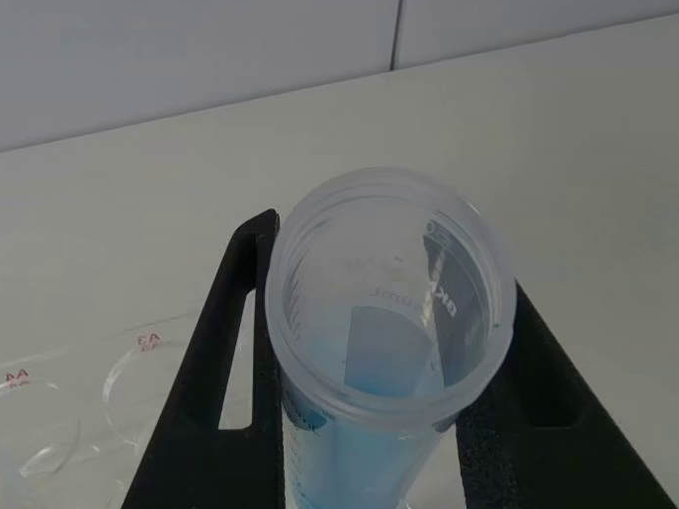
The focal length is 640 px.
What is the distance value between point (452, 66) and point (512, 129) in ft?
0.20

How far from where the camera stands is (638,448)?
0.798ft

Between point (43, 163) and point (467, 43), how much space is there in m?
0.25

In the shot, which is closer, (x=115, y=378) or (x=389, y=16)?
(x=115, y=378)

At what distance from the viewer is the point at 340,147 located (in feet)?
1.09

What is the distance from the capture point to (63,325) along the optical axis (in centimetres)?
26.0

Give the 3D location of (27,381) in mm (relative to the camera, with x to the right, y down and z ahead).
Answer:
(-123, 50, 244)

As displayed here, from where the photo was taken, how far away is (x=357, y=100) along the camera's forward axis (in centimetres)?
35.8

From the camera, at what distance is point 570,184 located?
1.075 feet

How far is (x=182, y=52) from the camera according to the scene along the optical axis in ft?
1.04

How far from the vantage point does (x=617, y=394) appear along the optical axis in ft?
0.84

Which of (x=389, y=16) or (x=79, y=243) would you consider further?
(x=389, y=16)

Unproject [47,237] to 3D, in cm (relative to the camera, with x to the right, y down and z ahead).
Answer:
(-13.5, -0.8, 28.7)

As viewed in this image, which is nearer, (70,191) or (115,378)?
(115,378)

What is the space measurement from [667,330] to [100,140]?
0.28 m

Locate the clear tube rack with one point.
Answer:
(65, 397)

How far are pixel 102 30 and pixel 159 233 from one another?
99 millimetres

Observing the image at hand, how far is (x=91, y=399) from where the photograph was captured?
0.789 feet
